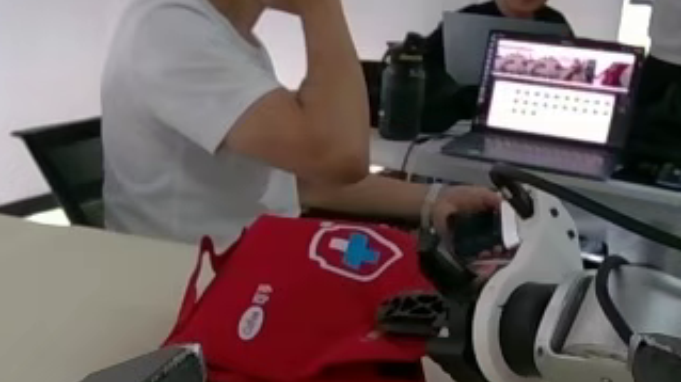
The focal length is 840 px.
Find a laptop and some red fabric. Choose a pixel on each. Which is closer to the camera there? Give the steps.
Laptop: at (556, 99), depth ≈ 146.9 cm
Red fabric: at (284, 319), depth ≈ 48.6 cm
Depths: 48.6 < 146.9
Answer: red fabric
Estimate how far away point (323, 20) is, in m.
0.929
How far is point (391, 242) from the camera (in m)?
0.530
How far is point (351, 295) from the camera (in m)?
0.496
